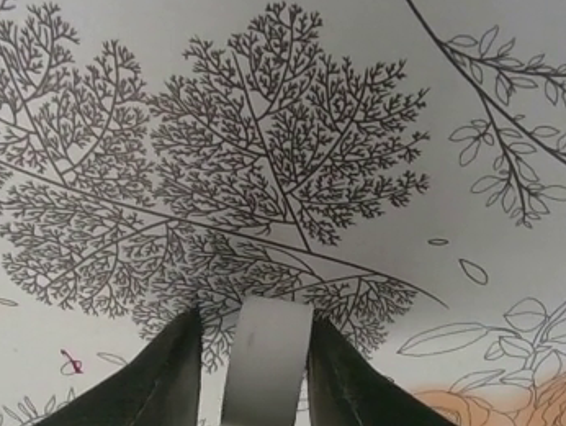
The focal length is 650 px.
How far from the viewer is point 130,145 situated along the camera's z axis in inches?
4.88

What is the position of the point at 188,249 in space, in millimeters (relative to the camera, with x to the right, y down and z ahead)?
(-20, 8, 137)

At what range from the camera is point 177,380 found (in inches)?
4.10

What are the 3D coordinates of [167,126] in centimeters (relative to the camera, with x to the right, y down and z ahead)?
(-2.2, -1.6, 12.2)

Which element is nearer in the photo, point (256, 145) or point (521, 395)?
point (256, 145)

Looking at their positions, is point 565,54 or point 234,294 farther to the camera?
point 234,294

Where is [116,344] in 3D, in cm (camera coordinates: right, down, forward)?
(-4.1, 3.2, 15.4)

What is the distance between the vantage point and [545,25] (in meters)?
0.108

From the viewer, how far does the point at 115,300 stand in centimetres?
14.7

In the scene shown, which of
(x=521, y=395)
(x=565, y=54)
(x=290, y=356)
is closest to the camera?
(x=565, y=54)

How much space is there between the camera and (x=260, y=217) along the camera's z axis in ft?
0.432

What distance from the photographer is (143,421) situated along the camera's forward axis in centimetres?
8.3

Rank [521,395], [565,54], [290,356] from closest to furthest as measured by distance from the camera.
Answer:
[565,54]
[290,356]
[521,395]

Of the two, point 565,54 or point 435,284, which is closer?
point 565,54

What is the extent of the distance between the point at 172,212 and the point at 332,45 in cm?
4.7

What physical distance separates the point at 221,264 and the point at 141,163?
2.9cm

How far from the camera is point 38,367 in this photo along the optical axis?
16.1cm

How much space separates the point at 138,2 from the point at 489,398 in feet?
0.398

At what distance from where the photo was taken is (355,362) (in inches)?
4.28

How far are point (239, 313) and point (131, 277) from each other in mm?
26

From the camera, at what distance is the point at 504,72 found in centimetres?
11.3

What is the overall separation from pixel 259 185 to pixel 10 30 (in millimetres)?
53

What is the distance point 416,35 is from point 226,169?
0.043m
